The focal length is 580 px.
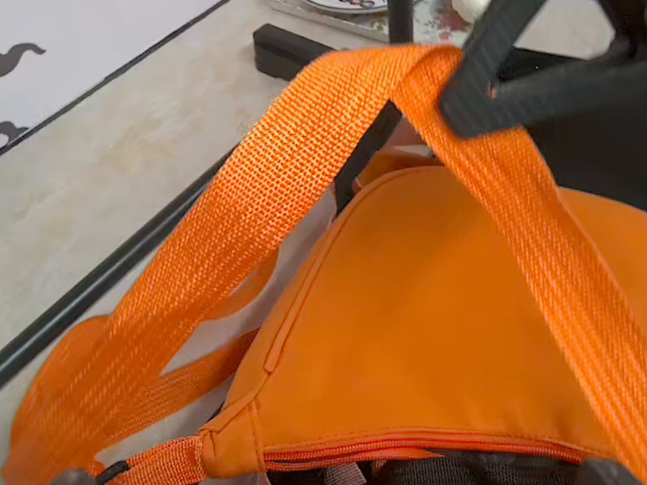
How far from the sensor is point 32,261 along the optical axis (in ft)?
1.63

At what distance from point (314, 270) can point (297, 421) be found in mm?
84

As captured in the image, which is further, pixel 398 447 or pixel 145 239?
pixel 145 239

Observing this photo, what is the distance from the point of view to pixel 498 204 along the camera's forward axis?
0.19 meters

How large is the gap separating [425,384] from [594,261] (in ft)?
0.47

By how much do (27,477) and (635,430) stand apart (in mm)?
301

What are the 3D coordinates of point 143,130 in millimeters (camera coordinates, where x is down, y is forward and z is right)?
(-112, 595, -186)

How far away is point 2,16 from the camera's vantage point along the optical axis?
1.933 ft

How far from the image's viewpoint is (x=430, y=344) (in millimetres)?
322

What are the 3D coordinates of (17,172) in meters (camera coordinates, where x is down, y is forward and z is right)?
(-0.067, 0.572, -0.302)

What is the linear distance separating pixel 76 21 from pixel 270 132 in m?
0.58

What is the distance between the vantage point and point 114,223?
1.695 feet

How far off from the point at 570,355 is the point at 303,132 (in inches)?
4.31

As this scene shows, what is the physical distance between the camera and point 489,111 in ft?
0.56

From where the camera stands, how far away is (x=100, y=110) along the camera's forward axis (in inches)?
24.61

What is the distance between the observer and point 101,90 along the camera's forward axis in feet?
2.12

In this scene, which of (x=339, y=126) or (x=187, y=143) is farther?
(x=187, y=143)

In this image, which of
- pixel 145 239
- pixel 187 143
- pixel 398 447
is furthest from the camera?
pixel 187 143

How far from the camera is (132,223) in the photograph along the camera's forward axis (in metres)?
0.52

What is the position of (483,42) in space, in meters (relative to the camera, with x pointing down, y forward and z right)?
(-0.055, 0.164, 0.047)

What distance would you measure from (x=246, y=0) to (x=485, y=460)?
627mm

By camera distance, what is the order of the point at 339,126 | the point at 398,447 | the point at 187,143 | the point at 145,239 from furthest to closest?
the point at 187,143 → the point at 145,239 → the point at 398,447 → the point at 339,126

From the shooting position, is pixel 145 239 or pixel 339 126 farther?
pixel 145 239
